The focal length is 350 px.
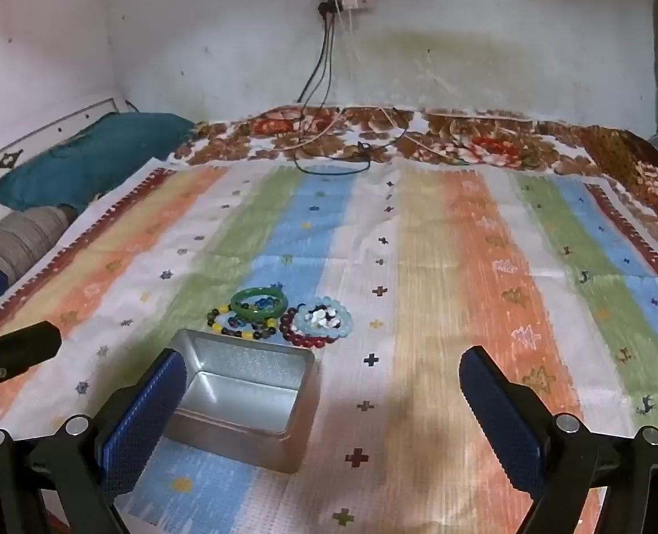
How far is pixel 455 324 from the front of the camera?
1.282 feet

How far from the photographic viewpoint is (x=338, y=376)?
344 millimetres

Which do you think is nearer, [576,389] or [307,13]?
[576,389]

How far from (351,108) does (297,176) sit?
412mm

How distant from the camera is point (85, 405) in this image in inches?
11.75

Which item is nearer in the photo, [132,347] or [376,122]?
[132,347]

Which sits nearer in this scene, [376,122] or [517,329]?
[517,329]

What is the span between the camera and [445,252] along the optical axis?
1.665ft

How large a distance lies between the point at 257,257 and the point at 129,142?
70.1cm

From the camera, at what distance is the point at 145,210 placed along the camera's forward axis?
0.714 meters

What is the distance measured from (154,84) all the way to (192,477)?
135.7cm

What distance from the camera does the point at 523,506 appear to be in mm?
203

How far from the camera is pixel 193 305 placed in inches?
17.63

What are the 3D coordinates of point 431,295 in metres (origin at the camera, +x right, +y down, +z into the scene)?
(0.132, 0.037, 0.432)

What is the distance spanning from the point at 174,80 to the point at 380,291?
1169 mm

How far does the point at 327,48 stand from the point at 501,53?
556mm

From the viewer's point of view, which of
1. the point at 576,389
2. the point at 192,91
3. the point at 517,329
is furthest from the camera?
the point at 192,91

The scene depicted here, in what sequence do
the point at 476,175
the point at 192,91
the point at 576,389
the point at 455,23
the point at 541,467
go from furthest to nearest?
1. the point at 192,91
2. the point at 455,23
3. the point at 476,175
4. the point at 576,389
5. the point at 541,467

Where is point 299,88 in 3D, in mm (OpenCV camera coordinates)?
(-98, -592, 1033)

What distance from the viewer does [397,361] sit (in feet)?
1.162

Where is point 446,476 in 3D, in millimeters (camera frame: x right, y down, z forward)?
(99, 177, 241)

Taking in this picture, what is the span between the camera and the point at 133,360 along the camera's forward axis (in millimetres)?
360

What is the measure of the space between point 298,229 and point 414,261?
0.212 metres
